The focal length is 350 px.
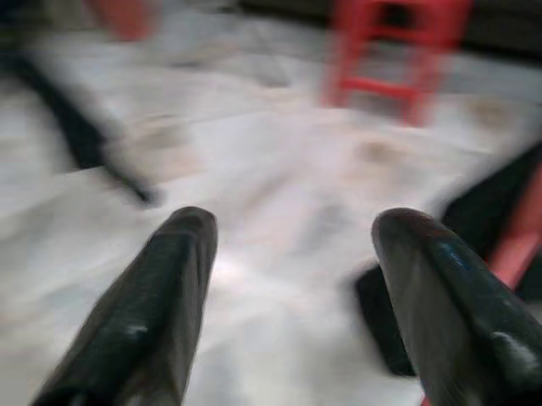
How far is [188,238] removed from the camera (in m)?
0.07

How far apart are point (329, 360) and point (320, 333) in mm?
64

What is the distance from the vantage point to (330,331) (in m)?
0.85

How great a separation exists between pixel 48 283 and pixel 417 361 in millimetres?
1067

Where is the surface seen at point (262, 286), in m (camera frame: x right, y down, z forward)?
(-0.033, 0.215, 0.897)

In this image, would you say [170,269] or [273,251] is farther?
[273,251]

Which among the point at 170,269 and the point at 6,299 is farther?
the point at 6,299

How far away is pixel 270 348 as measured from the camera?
2.761 ft

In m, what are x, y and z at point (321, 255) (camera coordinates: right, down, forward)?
(0.126, 0.140, 0.924)

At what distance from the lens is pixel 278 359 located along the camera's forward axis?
2.729 ft

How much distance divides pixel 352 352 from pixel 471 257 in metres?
0.86

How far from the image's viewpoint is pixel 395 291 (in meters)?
0.09

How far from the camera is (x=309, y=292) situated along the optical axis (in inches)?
34.93

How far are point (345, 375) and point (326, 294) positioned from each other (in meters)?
0.19

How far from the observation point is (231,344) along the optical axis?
0.85 m

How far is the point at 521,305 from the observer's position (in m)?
0.06

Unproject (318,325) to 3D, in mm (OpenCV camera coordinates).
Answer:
(109, 304, 857)

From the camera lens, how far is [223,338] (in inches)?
33.52

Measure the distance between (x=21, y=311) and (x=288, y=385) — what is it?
0.71 meters
